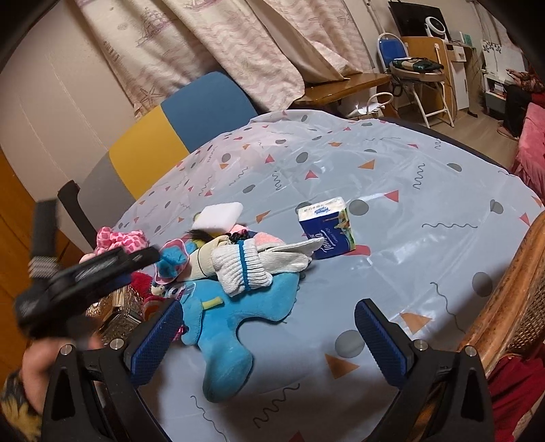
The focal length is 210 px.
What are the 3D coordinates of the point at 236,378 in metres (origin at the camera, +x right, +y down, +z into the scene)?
(-0.030, 0.139, 0.170)

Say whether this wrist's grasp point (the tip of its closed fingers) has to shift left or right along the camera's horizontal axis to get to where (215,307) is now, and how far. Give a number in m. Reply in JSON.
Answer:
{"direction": "left", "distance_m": 0.060}

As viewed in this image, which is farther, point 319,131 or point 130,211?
point 130,211

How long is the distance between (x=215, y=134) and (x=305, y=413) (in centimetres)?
101.8

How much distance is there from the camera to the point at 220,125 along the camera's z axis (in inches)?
33.90

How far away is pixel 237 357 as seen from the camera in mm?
173

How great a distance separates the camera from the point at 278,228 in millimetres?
341

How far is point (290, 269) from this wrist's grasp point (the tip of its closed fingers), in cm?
9.7

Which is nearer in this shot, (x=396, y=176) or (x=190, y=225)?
(x=396, y=176)

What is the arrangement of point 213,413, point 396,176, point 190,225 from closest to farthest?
1. point 213,413
2. point 396,176
3. point 190,225

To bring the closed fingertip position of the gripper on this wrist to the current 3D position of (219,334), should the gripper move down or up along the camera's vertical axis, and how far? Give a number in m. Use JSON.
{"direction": "down", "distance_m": 0.067}

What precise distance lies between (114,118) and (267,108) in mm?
918

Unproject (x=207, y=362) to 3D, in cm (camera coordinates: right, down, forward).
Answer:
(-6.3, 13.0, 18.3)

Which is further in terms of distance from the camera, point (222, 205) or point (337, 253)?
point (222, 205)

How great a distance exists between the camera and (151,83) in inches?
30.02

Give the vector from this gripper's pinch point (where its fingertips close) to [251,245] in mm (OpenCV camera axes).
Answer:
(-17, -29, 72)

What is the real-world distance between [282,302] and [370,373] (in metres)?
0.121

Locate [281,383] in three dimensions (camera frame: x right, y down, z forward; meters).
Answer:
(0.014, 0.149, 0.176)

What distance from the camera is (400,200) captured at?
26.0 cm

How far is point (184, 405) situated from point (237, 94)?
3.594 ft

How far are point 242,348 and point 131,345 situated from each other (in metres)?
0.145

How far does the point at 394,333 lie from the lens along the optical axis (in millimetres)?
69

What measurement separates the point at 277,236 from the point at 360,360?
0.722 ft

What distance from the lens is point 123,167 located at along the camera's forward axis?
0.836 meters

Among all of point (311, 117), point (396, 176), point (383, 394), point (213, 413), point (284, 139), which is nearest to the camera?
point (383, 394)

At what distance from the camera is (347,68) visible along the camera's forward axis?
2.705ft

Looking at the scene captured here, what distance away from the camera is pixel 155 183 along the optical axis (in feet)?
2.680
